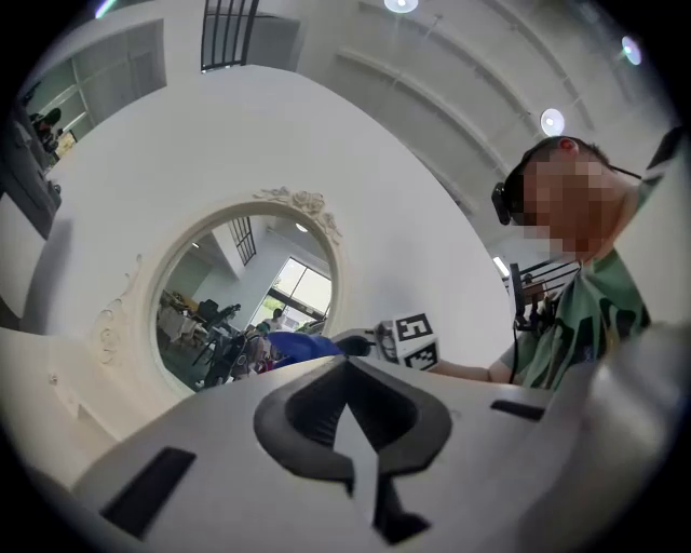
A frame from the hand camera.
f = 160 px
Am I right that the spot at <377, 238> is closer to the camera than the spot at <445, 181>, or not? yep
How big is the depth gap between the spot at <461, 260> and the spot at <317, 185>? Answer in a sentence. The distance from the camera to the spot at <461, 260> exceeds that to the spot at <317, 185> by 255 mm.
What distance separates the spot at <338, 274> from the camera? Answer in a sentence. The estimated depth of the spot at <338, 274> from the camera is 457 mm.
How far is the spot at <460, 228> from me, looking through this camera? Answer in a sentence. The distance from the camera to the spot at <460, 228> is 980 mm.
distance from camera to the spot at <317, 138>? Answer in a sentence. The distance from the camera to the spot at <317, 138> comes out to 696 mm.
